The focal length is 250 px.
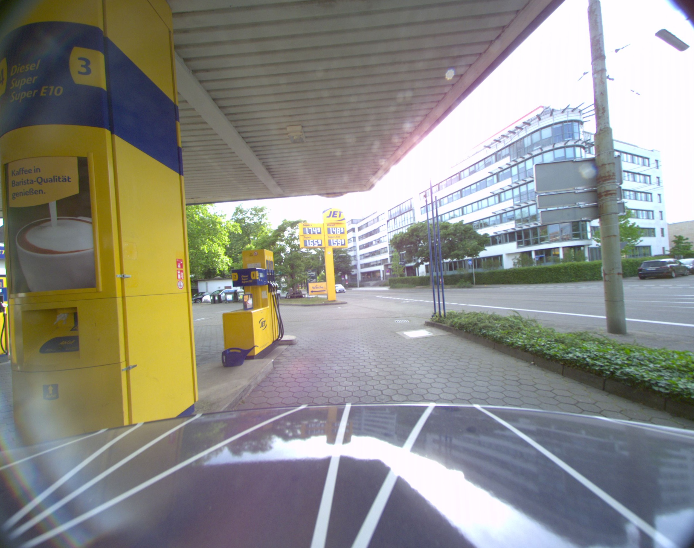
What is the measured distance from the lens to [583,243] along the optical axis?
30.3 meters

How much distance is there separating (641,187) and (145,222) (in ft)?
222

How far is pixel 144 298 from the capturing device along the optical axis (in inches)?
88.4

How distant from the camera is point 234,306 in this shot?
77.4 feet

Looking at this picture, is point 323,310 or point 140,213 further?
point 323,310

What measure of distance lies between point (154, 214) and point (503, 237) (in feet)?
142

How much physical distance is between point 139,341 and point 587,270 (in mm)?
32333

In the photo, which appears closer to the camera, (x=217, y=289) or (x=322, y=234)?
(x=322, y=234)

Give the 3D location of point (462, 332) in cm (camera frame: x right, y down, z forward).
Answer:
(296, 150, 633)

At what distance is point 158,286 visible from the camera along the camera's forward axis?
2.41 meters

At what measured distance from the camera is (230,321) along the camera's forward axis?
467cm

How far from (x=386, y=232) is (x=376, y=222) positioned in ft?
21.4

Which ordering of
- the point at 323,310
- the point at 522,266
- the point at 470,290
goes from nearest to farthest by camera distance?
the point at 323,310, the point at 470,290, the point at 522,266

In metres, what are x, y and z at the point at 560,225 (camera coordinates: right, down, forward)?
(5.37, -1.23, 6.25)

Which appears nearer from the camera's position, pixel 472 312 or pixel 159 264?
pixel 159 264

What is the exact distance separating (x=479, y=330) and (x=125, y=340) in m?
6.32

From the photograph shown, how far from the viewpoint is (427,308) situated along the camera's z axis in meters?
15.0

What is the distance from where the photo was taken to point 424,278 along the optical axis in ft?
138

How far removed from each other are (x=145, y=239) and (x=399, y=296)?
23.9 metres

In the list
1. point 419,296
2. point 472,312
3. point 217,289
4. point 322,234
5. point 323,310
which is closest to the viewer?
point 472,312

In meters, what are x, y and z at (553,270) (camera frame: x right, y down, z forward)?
(20.52, -0.36, 24.50)

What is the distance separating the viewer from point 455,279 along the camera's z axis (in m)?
35.8

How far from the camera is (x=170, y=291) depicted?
2.56 metres
